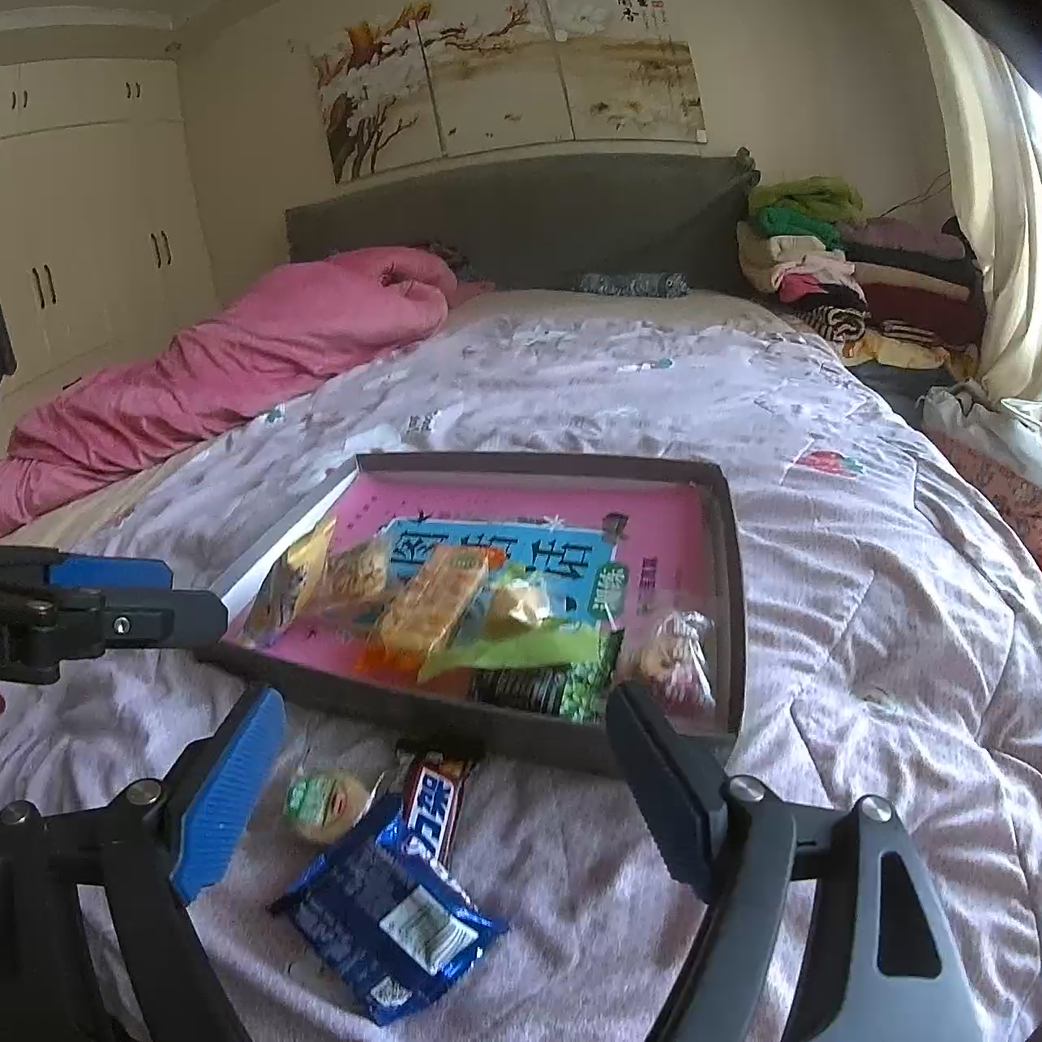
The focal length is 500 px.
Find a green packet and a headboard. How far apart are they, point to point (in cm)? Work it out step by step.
Green packet: at (551, 645), depth ~ 19.9 cm
Headboard: at (542, 220), depth ~ 166.7 cm
Difference in the image plane ~ 143.6 cm
Depth difference = 166.7 - 19.9 = 146.8 cm
Total distance = sqrt(difference in the image plane**2 + depth difference**2) = sqrt(143.6**2 + 146.8**2) = 205.4 cm
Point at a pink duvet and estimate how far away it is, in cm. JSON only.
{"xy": [307, 323], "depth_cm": 76.8}
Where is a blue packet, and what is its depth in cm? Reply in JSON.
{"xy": [375, 908], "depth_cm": 13.8}
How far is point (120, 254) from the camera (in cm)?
179.5
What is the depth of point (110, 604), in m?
0.120
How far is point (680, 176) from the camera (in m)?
1.366
